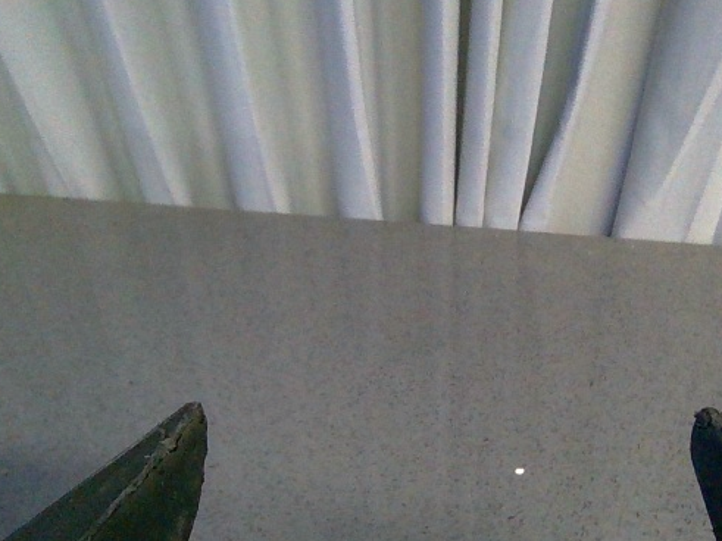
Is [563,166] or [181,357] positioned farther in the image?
[563,166]

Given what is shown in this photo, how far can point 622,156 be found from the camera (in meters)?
0.606

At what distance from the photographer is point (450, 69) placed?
0.589 meters

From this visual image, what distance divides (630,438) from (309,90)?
48.9cm

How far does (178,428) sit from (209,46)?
640 mm

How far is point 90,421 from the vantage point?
0.449 m

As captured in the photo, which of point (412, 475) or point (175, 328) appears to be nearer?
point (412, 475)

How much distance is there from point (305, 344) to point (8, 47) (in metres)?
0.519

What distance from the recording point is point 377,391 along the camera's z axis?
1.492ft

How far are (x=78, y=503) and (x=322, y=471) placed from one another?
1.096 feet

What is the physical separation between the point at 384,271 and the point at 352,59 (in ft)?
0.715

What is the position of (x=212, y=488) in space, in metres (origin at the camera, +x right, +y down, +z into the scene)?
(-0.097, 0.143, 0.385)

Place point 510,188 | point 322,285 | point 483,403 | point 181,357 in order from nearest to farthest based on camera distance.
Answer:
point 483,403, point 181,357, point 322,285, point 510,188

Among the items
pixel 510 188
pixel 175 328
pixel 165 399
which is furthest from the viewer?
pixel 510 188

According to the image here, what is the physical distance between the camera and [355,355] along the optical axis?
1.630 ft

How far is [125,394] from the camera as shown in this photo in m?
0.472

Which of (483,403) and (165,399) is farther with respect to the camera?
(165,399)

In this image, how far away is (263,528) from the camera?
14.00 inches

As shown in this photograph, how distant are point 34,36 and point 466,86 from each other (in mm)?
512

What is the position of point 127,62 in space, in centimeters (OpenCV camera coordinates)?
(-26.4, -23.6, 69.0)

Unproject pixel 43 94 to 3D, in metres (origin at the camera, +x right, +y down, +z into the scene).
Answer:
(-0.387, -0.215, 0.748)

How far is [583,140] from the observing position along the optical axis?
59.6 cm

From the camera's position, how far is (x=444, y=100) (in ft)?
1.997
